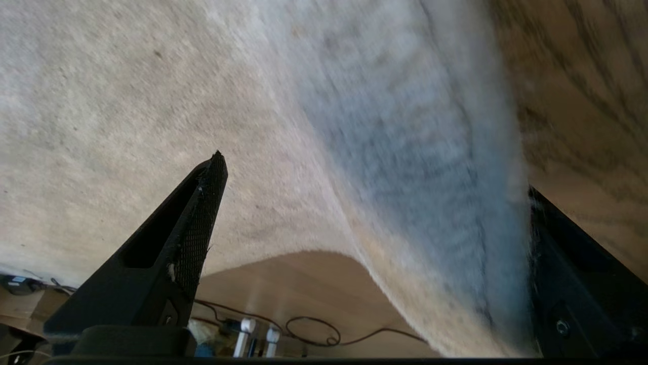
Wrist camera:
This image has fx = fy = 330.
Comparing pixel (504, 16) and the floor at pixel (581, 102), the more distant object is the floor at pixel (581, 102).
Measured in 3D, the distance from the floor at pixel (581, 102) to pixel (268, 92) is 20 centimeters.
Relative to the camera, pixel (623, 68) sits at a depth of 19 centimeters.
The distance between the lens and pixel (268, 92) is 23 centimeters.
